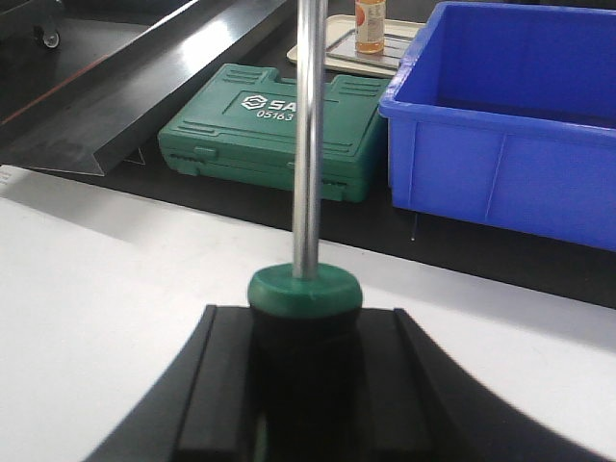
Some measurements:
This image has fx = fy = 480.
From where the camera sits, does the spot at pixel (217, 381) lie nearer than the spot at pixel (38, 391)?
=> yes
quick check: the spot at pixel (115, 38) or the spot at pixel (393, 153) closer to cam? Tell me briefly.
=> The spot at pixel (393, 153), by the look of it.
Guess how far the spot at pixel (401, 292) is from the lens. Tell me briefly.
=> That's 627 millimetres.
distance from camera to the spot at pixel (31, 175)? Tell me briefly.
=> The depth is 892 millimetres.
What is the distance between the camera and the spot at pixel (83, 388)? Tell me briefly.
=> 560 millimetres from the camera.
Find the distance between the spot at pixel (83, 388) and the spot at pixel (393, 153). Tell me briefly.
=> Best guess: 473 millimetres.
